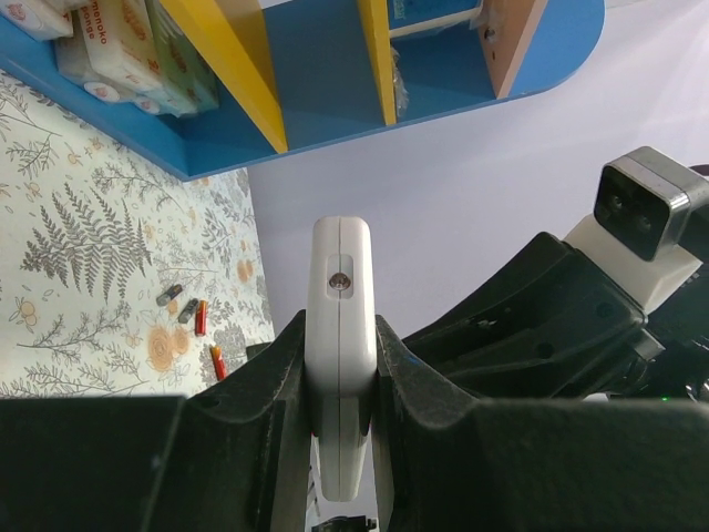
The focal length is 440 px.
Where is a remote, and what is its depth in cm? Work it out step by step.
Location: (339, 333)
Opposite edges: (305, 359), (377, 359)
Size in pixels = 377 − 305 = 72 px
Physical size ≈ 1.6 cm
Depth = focal length × physical size ÷ size in pixels = 440 × 1.6 ÷ 72 = 9.8 cm
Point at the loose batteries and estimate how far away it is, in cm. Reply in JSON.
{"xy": [199, 318], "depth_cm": 50.4}
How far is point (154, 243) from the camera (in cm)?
45.3
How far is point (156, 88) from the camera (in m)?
0.399
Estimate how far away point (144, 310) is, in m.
0.410
